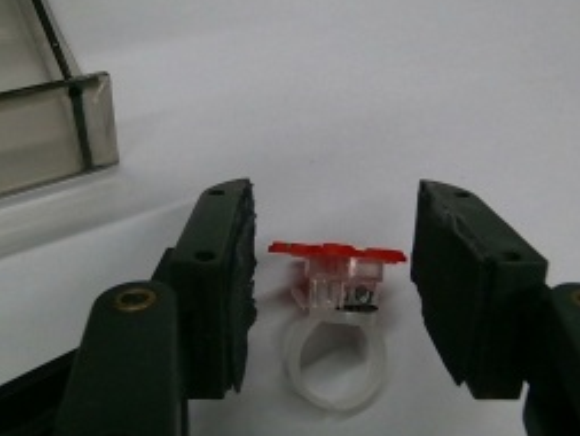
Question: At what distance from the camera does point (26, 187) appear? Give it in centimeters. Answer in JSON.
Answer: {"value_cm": 10.6}

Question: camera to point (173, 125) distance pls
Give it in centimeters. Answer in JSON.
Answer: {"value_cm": 12.2}

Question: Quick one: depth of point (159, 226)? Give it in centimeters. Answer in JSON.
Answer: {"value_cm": 10.9}

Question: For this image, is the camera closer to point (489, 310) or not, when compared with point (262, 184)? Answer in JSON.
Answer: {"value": true}

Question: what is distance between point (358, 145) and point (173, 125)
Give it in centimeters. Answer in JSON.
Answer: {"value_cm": 4.8}

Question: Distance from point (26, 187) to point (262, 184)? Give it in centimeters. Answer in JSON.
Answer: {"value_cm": 5.1}

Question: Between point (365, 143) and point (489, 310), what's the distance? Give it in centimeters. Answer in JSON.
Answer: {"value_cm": 6.9}

